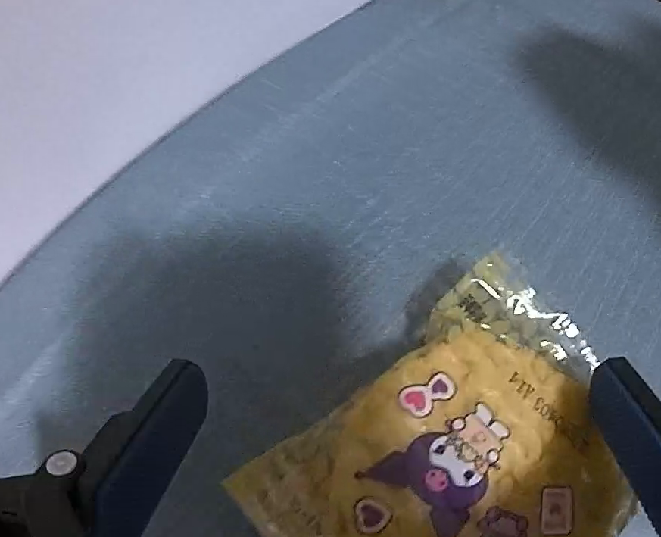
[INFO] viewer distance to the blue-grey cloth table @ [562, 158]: 0.163 meters.
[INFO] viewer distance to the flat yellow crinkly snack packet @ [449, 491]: 0.091 meters.
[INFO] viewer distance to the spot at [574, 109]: 0.175 meters.
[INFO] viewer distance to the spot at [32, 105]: 0.122 meters.
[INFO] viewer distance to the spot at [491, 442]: 0.094 meters.
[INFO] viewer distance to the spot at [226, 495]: 0.119 meters.
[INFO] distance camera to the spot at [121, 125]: 0.157 meters.
